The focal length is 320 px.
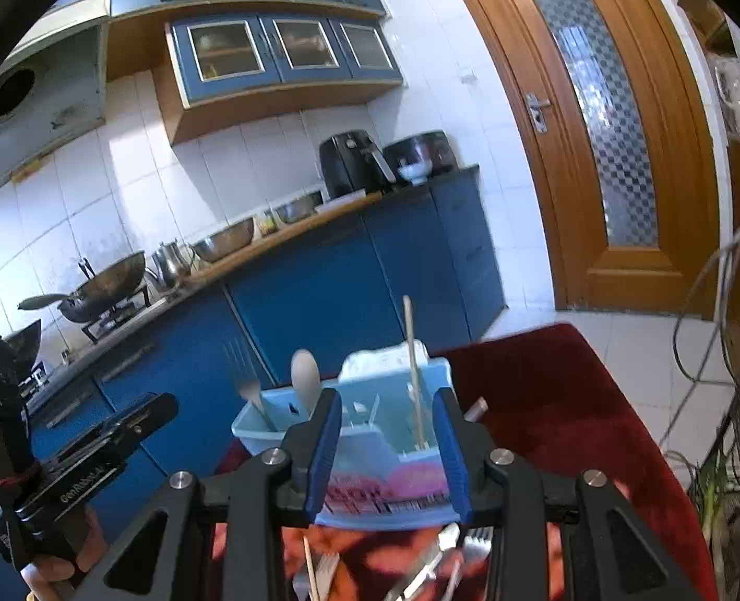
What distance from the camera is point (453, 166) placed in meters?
1.411

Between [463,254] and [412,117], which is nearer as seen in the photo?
[463,254]

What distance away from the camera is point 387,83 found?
1.339 meters

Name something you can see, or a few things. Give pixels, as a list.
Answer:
- white slotted basket (385, 362)
- wok (108, 286)

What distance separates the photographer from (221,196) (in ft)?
3.774

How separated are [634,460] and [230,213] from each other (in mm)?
1377

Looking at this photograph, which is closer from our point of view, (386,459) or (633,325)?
(386,459)

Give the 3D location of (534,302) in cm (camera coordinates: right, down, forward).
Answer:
(88.0, 0.5, 155.5)

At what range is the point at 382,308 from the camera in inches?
40.86

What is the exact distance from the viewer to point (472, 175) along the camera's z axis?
1.428m

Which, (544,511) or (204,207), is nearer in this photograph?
(544,511)

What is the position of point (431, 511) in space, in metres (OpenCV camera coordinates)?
(0.052, 0.186, 0.234)

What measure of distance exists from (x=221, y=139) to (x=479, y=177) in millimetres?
1211

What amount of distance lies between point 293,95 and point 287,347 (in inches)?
40.12

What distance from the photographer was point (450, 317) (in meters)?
1.306

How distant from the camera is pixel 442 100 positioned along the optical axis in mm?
1343

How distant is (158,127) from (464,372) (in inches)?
53.55

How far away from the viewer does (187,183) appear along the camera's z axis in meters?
1.047
